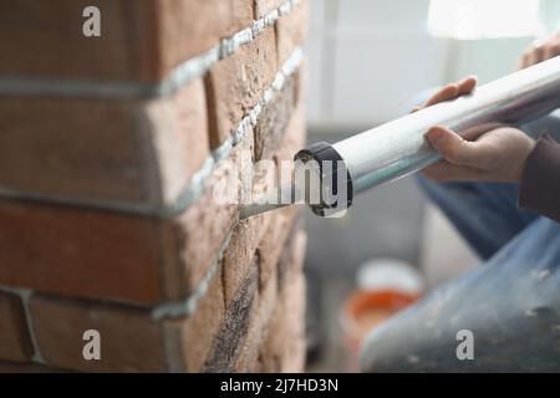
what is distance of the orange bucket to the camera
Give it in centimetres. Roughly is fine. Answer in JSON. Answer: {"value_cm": 258}
